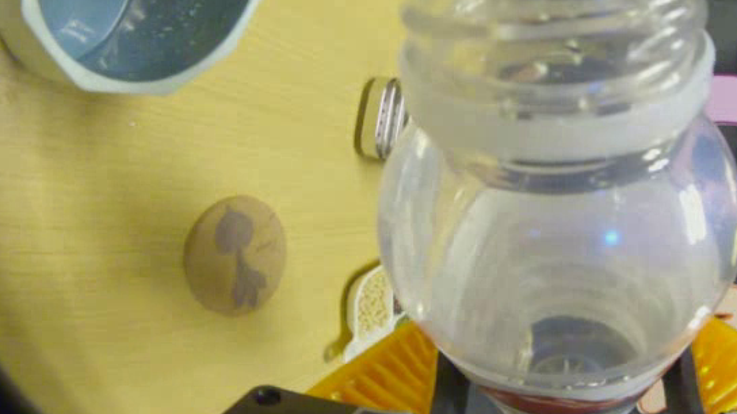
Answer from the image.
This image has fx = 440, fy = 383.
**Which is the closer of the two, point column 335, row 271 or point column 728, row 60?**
Point column 335, row 271

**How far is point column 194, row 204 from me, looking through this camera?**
26.7 cm

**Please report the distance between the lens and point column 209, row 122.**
26.4 cm

